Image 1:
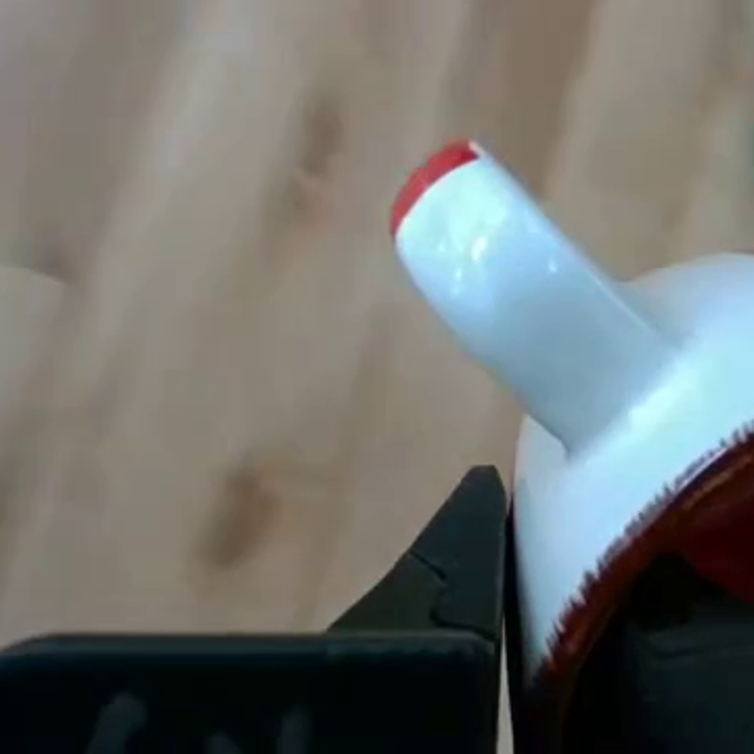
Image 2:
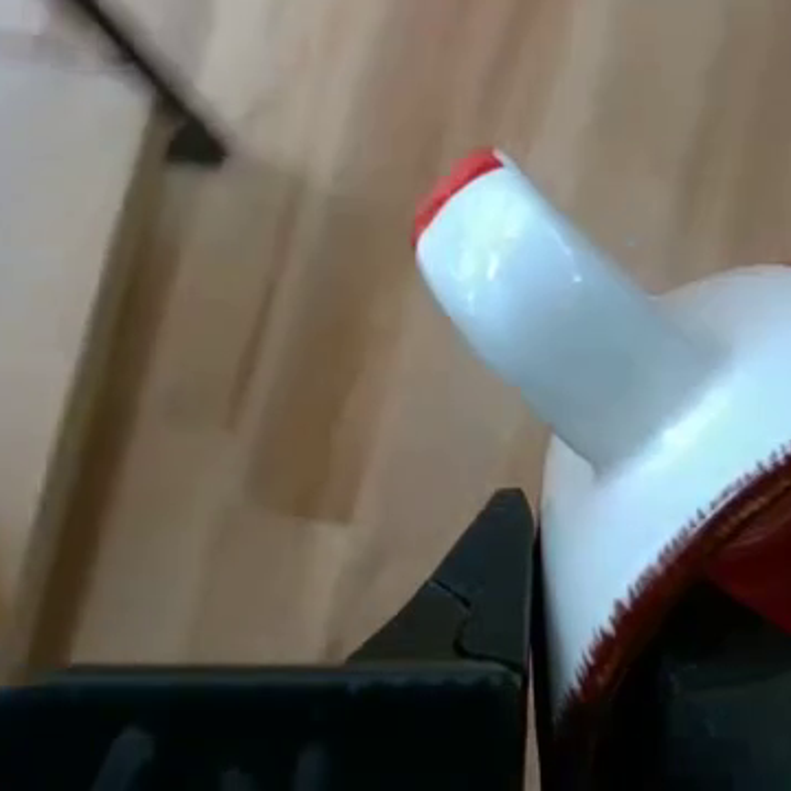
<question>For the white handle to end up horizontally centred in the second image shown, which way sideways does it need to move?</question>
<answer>left</answer>
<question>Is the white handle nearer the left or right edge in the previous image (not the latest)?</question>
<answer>right</answer>
